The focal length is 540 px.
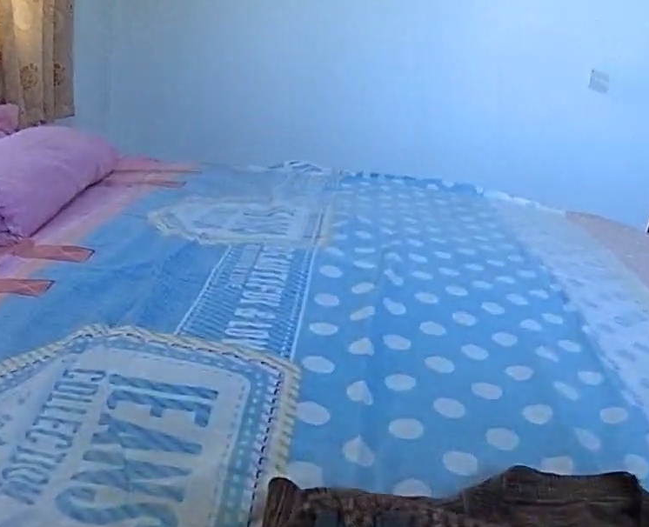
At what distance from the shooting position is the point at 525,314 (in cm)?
67.6

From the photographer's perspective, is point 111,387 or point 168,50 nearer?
point 111,387

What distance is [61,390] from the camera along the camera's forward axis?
0.44m

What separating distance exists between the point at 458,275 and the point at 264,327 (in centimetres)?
33.8

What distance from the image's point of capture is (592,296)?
0.76 meters

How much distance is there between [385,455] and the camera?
407mm

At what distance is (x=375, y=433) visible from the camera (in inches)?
17.00

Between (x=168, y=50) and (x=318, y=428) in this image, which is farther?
(x=168, y=50)

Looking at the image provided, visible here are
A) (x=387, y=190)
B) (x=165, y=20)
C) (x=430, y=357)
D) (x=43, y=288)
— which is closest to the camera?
(x=430, y=357)

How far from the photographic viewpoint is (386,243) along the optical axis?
2.831 ft

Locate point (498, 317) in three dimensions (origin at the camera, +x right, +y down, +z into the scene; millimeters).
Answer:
(224, 65, 658)

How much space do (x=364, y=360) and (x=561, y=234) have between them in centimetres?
76.6

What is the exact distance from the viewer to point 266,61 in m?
2.07

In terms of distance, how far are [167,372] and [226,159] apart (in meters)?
1.83

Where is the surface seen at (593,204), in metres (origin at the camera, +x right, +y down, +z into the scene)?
(1.202, -0.320, 2.203)

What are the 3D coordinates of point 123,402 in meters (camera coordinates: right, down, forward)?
(-0.177, 0.114, 0.430)

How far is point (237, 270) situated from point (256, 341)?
7.43 inches

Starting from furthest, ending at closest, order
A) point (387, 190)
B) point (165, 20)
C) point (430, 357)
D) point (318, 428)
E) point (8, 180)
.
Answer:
point (165, 20) → point (387, 190) → point (8, 180) → point (430, 357) → point (318, 428)

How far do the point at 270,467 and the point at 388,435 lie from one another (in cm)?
11.0

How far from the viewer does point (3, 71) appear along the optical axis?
1.17 metres

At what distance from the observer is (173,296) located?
62.1cm

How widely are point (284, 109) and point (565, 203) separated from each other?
127.1 centimetres
